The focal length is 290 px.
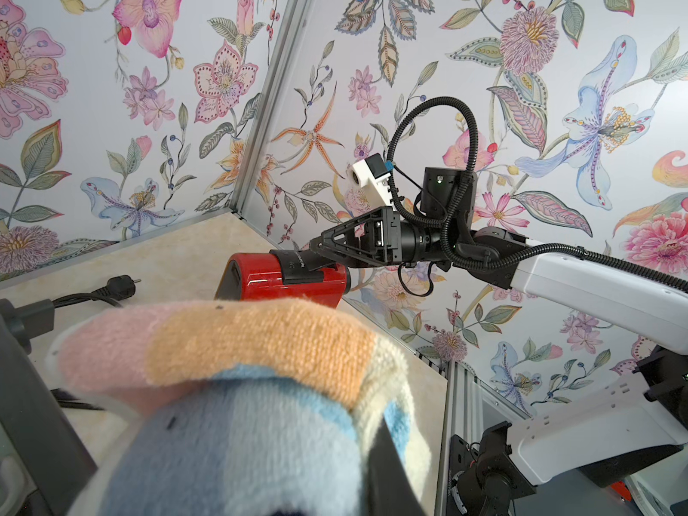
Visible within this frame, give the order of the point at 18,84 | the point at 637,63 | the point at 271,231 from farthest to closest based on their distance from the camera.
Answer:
1. the point at 271,231
2. the point at 637,63
3. the point at 18,84

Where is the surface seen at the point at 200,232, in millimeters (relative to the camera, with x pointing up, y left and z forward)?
(58, 342, 690)

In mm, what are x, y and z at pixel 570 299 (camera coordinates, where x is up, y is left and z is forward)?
(-45, -265, 337)

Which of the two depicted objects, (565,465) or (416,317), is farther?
(416,317)

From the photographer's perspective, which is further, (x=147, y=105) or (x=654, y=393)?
(x=147, y=105)

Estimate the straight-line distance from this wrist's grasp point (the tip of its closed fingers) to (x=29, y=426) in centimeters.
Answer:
15.6

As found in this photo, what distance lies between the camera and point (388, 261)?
36.6cm

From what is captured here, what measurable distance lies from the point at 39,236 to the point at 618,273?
2.590ft

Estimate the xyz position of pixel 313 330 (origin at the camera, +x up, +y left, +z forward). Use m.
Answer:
(-0.018, 0.008, 0.080)

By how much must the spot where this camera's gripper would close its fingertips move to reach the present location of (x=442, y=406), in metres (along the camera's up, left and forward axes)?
(-0.260, -0.217, 0.549)

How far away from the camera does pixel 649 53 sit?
0.462 meters

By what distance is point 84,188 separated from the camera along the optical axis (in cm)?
47.0

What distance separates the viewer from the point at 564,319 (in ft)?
2.137

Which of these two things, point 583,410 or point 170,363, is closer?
point 170,363

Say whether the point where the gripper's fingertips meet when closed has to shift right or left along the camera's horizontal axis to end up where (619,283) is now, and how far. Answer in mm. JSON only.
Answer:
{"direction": "right", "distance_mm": 296}

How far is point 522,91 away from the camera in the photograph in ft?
1.771

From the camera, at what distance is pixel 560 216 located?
0.586m

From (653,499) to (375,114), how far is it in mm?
1069

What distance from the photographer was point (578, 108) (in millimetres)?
518

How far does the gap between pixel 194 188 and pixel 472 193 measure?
24.23 inches

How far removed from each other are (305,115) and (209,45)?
0.814 feet

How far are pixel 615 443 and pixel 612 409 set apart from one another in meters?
0.043

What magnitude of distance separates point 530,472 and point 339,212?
1.977 feet

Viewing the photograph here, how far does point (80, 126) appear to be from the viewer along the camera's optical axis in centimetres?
41.5

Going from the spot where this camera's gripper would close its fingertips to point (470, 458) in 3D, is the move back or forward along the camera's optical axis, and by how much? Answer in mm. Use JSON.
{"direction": "back", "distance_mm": 23}

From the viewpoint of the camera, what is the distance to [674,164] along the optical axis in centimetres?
49.6

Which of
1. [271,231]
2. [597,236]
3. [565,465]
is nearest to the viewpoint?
[565,465]
